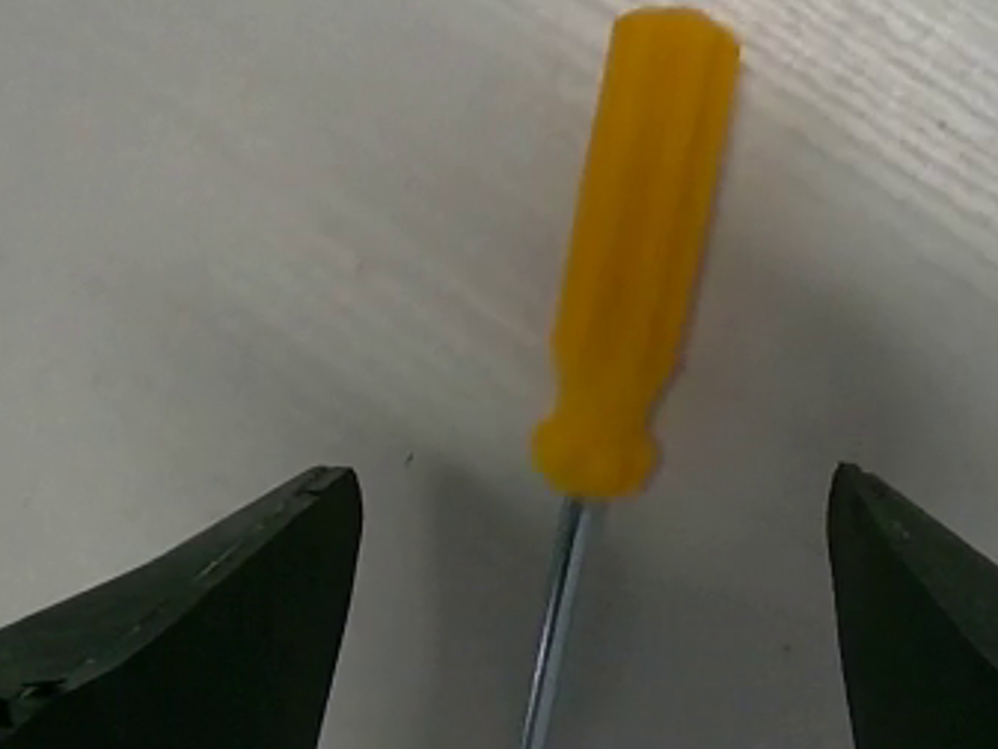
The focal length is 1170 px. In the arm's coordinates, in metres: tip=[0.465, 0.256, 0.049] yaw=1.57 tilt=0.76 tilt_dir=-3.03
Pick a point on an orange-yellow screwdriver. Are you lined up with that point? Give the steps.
Orange-yellow screwdriver: pixel (640, 251)
Spot straight below the gripper: (607, 470)
Offset right in the image ≈ 0.004 m
Offset up in the image ≈ 0.032 m
Image right, in the arm's axes = (cos(yaw), sin(yaw)) = (cos(1.57), sin(1.57)) = (0.001, 1.000)
Image up, in the arm's axes = (-sin(yaw), cos(yaw)) = (-1.000, 0.001)
Move = offset right * image right + offset up * image up = 0.004 * (0.001, 1.000) + 0.032 * (-1.000, 0.001) = (-0.032, 0.004) m
Goal = tip + move = (0.465, 0.256) + (-0.032, 0.004) = (0.433, 0.260) m
Length of the move = sqrt((-0.032)^2 + 0.004^2) = 0.032 m
Lined up (within 0.02 m)? 0.032 >= 0.02, so no
